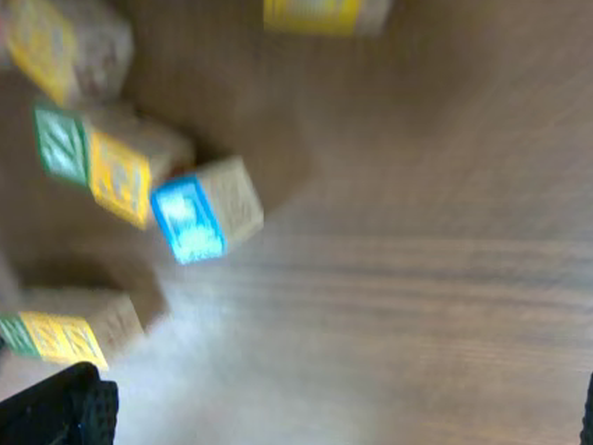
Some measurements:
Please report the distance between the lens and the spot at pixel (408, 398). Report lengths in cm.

~21.1 centimetres

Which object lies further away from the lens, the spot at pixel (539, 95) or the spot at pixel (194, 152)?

the spot at pixel (194, 152)

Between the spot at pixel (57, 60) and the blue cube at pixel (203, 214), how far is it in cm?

~8.2 centimetres

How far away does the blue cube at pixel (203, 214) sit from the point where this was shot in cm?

~18.1 centimetres

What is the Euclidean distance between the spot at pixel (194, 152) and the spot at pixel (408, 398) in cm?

~15.1 centimetres

